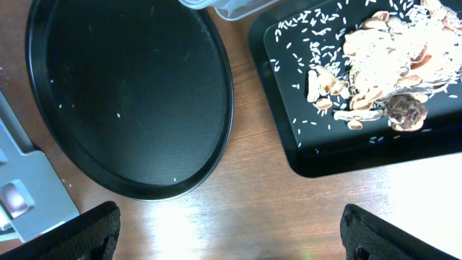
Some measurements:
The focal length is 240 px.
The side of the gripper that the black rectangular tray at (336, 151) is on is the right.
Projected onto the approach axis, the distance from the fingertips to the black rectangular tray at (336, 151) comes to 180 mm.
